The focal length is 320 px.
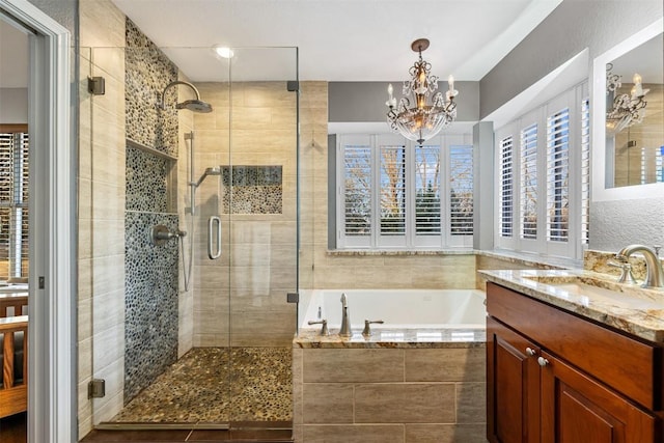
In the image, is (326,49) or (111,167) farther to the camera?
(326,49)

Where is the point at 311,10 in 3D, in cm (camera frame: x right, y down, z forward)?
(-12, -128, 197)

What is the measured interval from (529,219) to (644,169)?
4.16 feet

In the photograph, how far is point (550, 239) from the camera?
233 centimetres

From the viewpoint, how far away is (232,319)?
2318mm

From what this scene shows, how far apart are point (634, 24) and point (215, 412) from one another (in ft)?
9.51

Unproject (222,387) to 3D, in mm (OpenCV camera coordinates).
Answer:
(-720, 1091, 2125)

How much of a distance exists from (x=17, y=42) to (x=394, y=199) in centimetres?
278

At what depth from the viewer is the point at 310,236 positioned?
9.21 feet

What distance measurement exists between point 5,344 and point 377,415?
1987mm

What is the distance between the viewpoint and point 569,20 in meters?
1.83

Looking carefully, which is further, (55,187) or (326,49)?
(326,49)

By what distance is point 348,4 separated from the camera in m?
1.91

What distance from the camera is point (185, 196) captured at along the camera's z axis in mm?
2244

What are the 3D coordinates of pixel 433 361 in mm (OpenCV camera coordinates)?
(512, 709, 1637)

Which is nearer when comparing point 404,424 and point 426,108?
point 404,424

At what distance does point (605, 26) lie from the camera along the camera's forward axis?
1.58m

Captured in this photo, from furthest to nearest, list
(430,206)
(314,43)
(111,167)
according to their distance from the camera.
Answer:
(430,206)
(314,43)
(111,167)

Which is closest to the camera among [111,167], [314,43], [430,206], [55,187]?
[55,187]

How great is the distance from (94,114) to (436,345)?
2268mm

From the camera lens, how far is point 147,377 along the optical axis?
6.97ft

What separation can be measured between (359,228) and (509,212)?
1.34 m

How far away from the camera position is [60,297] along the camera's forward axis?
1638mm
